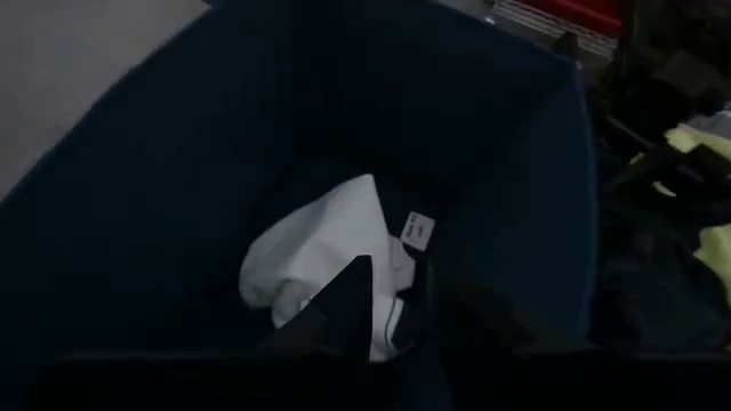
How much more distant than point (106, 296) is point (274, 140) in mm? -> 150 millimetres
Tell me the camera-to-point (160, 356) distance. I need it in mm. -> 36 millimetres
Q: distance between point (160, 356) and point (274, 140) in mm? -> 398 millimetres
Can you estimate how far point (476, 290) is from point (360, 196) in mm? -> 315 millimetres
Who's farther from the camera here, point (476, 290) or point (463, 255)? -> point (463, 255)
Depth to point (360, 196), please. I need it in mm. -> 393 millimetres
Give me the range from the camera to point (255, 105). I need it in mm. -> 352 millimetres
